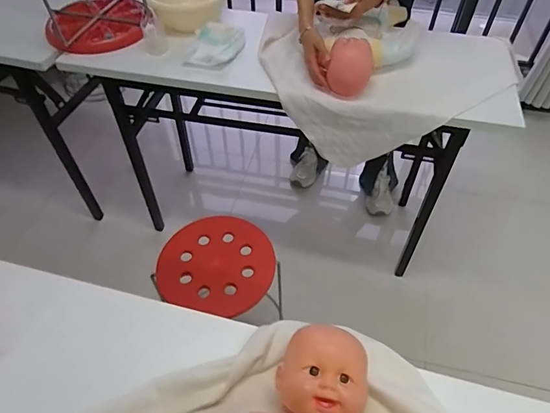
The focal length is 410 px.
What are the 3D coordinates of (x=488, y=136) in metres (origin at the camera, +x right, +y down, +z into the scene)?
(0.851, -0.278, 1.630)

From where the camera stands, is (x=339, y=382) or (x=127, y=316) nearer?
(x=339, y=382)

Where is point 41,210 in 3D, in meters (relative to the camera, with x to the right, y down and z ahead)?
(-0.900, 0.014, 1.576)

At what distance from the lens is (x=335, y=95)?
974 millimetres

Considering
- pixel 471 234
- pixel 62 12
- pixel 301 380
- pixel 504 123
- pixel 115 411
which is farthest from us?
pixel 471 234

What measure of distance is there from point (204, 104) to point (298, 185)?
2.163 feet

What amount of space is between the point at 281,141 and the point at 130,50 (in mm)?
1696

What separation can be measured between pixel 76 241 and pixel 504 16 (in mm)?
2082

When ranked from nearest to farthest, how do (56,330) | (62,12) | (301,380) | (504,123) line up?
(301,380), (56,330), (504,123), (62,12)

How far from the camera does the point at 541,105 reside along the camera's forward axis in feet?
6.044

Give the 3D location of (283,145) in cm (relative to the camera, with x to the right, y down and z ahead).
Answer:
(5.5, -40.9, 275.9)

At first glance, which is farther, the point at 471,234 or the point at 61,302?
the point at 471,234

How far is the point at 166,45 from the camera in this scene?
1.141 meters

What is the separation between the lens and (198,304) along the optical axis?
3.250 feet

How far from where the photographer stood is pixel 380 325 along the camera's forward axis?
1248 millimetres

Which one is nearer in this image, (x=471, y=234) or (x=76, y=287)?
(x=76, y=287)

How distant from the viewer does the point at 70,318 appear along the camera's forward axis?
62.9cm

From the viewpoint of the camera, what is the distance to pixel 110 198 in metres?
1.623

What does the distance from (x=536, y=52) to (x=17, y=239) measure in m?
2.317

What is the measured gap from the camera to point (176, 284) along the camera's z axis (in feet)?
3.370

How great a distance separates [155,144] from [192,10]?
1072mm

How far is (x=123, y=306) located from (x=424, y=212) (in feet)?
2.922

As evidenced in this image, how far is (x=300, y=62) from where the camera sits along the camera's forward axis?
1.072 meters
